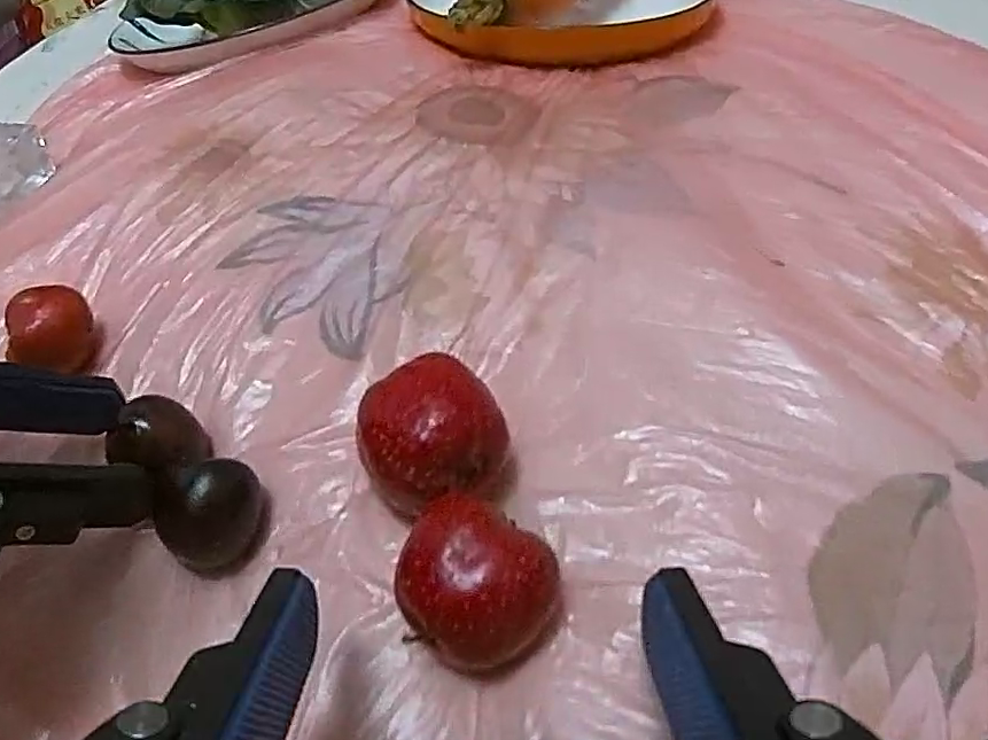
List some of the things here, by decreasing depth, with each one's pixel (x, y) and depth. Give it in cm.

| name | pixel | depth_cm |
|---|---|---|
| dark round fruit | [210, 514] | 15.0 |
| red apple | [428, 429] | 14.6 |
| red apple | [481, 589] | 12.6 |

